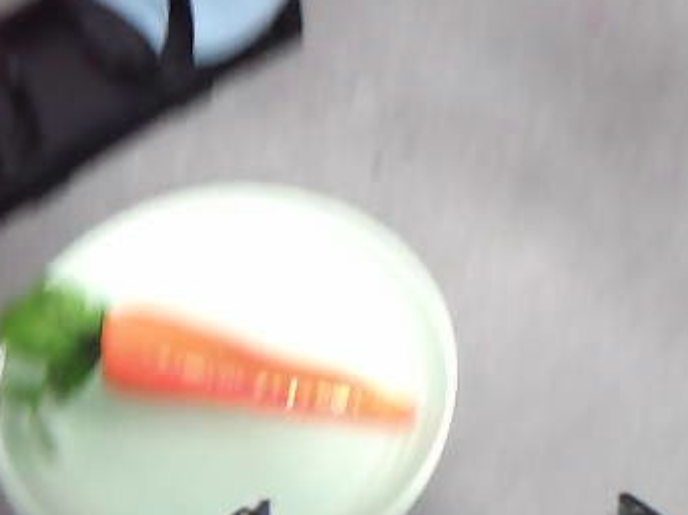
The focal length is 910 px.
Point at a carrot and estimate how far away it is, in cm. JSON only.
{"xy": [153, 353], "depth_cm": 39.3}
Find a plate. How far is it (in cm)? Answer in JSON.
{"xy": [117, 481], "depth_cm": 39.9}
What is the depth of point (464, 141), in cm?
50.5
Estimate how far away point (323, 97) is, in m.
0.516
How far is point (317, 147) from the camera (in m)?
0.498
